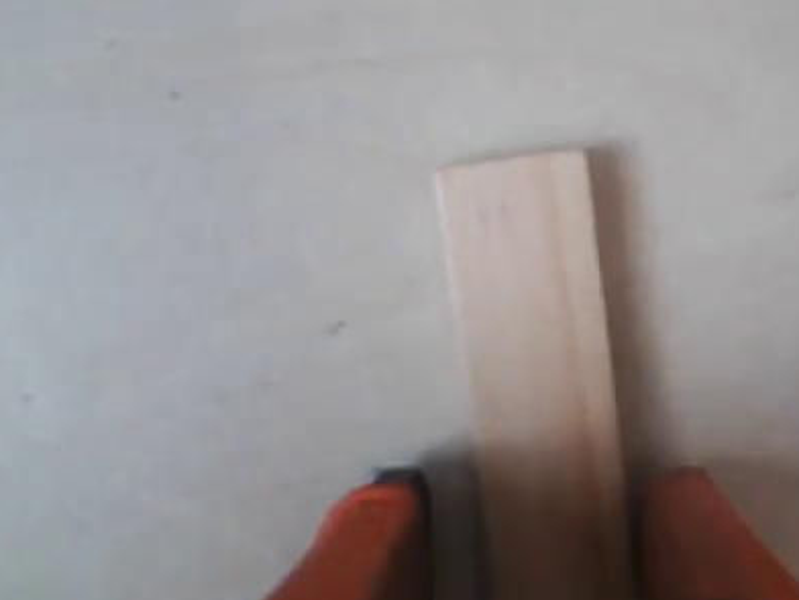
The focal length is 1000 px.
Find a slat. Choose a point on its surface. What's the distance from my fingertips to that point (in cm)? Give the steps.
Where the fingertips would meet: at (545, 543), depth ~ 12.0 cm
Slat: at (518, 213), depth ~ 11.6 cm
Forward = object depth - fingertip depth = 11.6 - 12.0 = -0.4 cm
Right of the fingertips ~ -0.3 cm
Down from the fingertips ~ -3.9 cm
Total distance = sqrt(forward**2 + right**2 + down**2) = sqrt((-0.4)**2 + (-0.3)**2 + (-3.9)**2) = 3.9 cm
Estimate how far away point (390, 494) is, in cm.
10.6
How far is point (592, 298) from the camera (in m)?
0.116
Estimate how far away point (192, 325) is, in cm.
11.7
